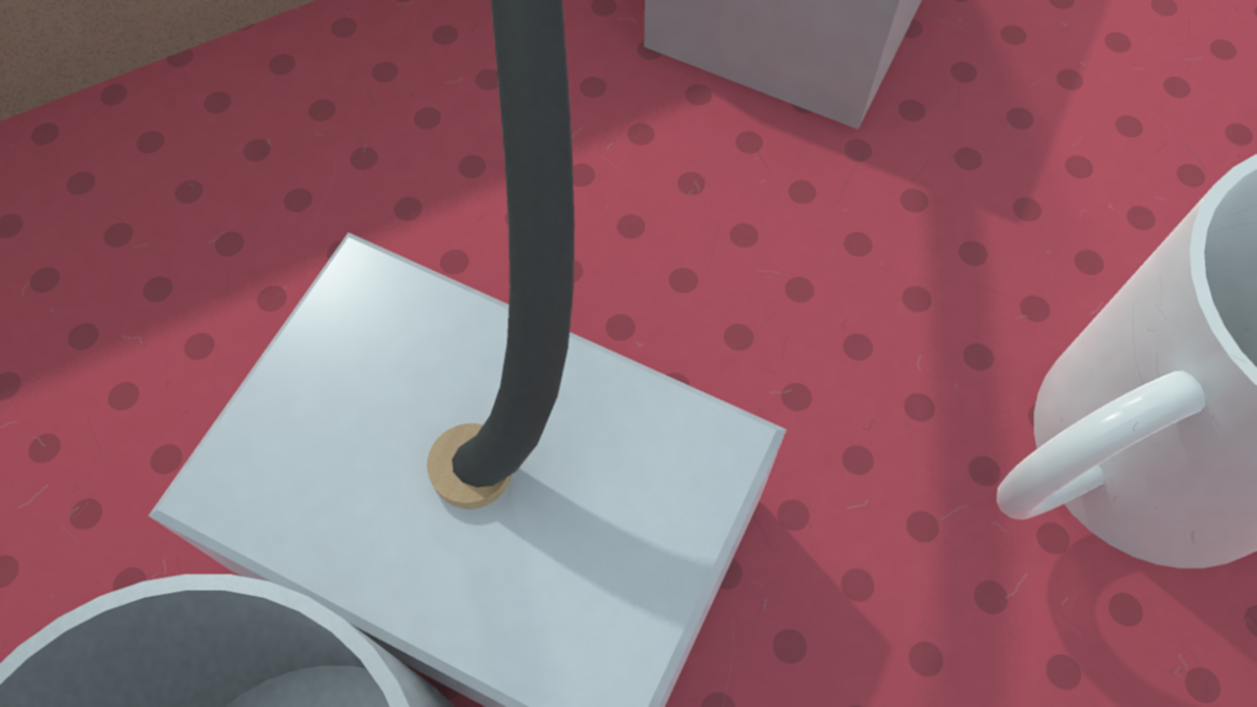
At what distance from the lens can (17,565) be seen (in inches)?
11.56

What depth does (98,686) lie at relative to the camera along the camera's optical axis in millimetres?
215

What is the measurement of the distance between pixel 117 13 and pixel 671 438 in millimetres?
244

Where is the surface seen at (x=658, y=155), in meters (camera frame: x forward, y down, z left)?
(0.351, -0.067, -0.010)

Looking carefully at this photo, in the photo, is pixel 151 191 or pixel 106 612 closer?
pixel 106 612

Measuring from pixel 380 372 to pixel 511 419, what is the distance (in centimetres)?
5.6

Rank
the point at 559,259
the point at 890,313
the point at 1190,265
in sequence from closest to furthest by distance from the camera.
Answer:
the point at 559,259 → the point at 1190,265 → the point at 890,313

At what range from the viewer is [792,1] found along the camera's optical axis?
0.318m

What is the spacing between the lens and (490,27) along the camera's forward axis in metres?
0.375

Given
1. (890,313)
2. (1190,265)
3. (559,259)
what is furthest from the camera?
(890,313)

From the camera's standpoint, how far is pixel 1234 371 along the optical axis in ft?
0.706

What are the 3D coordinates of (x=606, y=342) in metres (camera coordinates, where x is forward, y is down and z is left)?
(0.322, -0.003, 0.007)

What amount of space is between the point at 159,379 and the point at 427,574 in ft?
0.446

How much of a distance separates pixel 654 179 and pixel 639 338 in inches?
2.32

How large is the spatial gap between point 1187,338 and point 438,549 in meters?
0.171

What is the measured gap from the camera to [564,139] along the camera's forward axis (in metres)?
0.180

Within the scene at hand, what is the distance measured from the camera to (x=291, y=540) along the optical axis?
0.236m

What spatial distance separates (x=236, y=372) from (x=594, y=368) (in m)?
0.129

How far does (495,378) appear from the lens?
0.828 ft

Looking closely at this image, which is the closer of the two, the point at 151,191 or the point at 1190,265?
the point at 1190,265

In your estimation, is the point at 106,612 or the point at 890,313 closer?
the point at 106,612

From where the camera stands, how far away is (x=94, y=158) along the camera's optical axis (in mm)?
351

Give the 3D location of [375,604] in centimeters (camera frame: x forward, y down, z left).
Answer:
(23.0, 5.5, 5.6)
